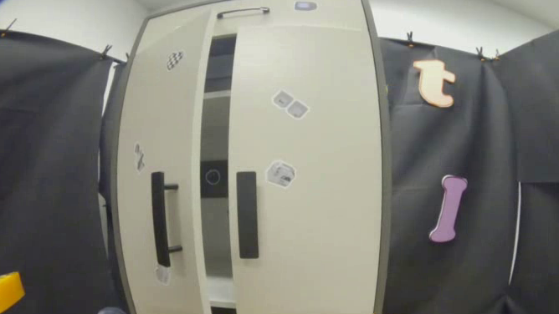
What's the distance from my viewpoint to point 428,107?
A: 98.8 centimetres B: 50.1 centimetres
A

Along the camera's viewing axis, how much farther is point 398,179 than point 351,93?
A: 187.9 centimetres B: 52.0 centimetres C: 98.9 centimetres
B

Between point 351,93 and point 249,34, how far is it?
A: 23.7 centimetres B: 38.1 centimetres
A

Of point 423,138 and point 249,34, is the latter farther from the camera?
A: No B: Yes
A

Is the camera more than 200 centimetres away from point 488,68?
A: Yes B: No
B

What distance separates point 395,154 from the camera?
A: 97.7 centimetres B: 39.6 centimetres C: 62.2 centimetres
A

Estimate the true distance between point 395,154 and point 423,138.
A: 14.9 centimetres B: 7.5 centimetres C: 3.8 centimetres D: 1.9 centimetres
A

